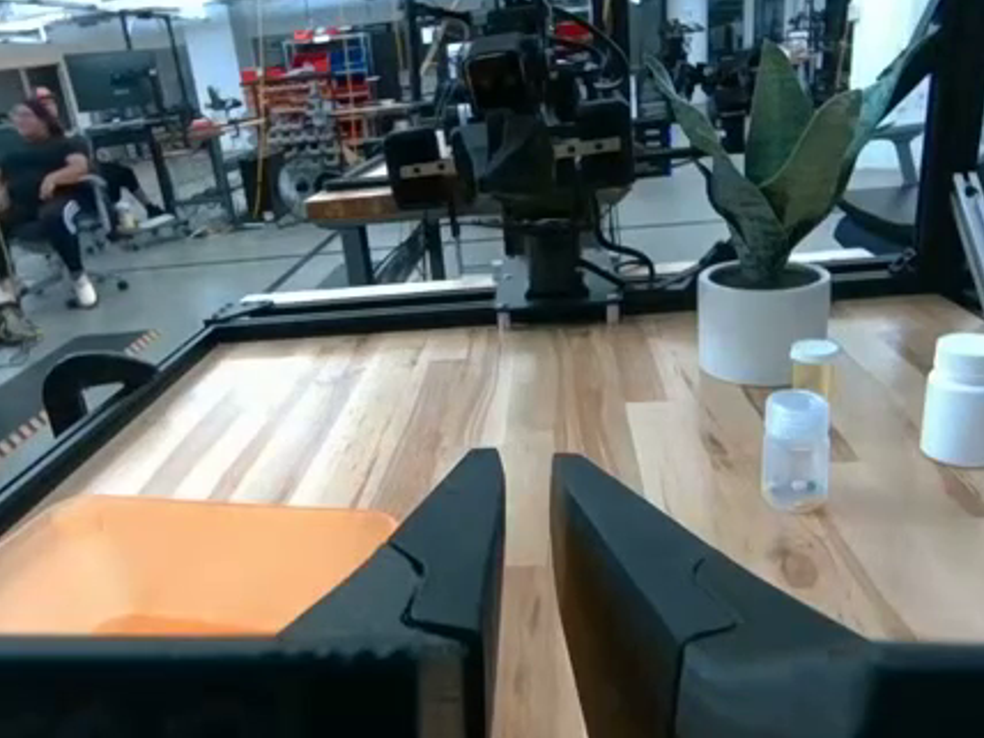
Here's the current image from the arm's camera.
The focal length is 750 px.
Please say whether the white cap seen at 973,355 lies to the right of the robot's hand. yes
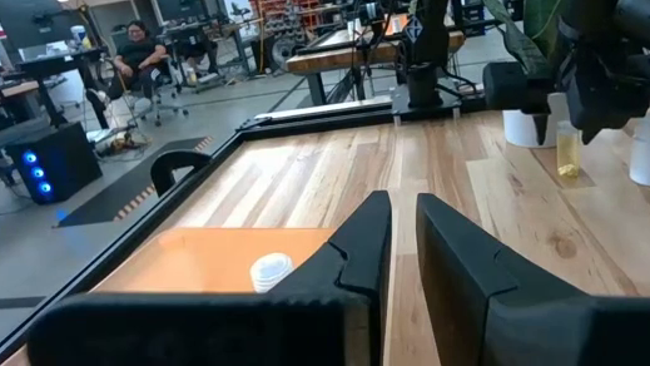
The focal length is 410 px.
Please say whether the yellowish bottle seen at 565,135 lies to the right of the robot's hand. yes
